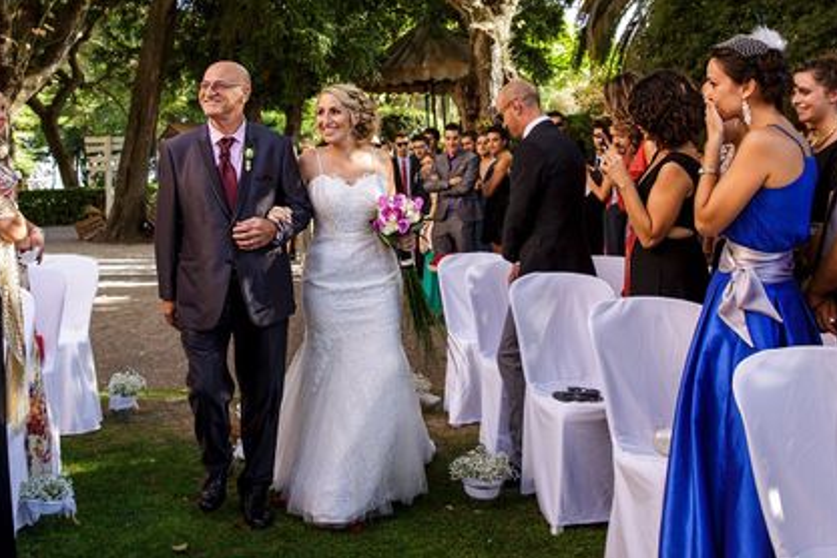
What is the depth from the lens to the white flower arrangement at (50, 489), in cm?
518.0
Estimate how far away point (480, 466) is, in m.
5.410
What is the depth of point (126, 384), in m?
7.539
